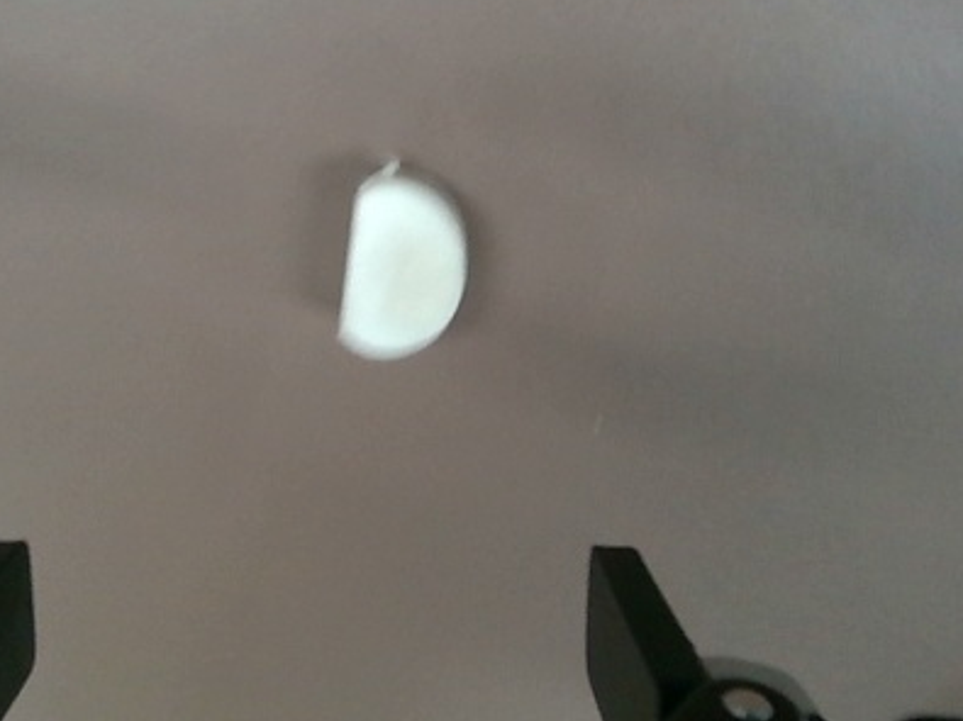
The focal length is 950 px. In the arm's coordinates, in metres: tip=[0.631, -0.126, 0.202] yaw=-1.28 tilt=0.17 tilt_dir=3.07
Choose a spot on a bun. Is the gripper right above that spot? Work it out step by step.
Bun: pixel (396, 261)
Where the gripper would land: (368, 303)
Offset right in the image ≈ 0.010 m
Offset up in the image ≈ 0.015 m
Image right, in the arm's axes = (cos(yaw), sin(yaw)) = (cos(-1.28), sin(-1.28)) = (0.287, -0.958)
Image up, in the arm's axes = (-sin(yaw), cos(yaw)) = (0.958, 0.287)
Move = offset right * image right + offset up * image up = 0.010 * (0.287, -0.958) + 0.015 * (0.958, 0.287) = (0.017, -0.005) m
Target = tip + move = (0.631, -0.126) + (0.017, -0.005) = (0.648, -0.131) m
Length of the move = sqrt(0.017^2 + (-0.005)^2) = 0.018 m
Lined up (within 0.02 m)? 0.018 < 0.02, so yes
